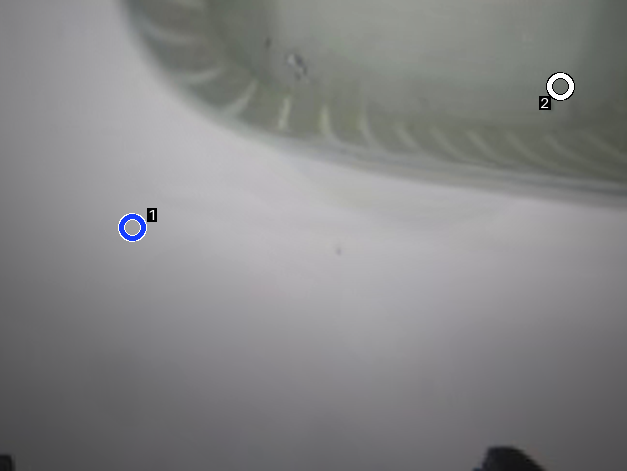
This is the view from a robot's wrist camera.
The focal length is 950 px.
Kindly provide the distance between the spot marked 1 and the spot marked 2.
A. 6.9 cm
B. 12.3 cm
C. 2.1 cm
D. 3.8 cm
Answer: B
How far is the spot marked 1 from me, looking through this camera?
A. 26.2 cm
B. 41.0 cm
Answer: A
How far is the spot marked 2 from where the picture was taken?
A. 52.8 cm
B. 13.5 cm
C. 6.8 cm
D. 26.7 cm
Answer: D
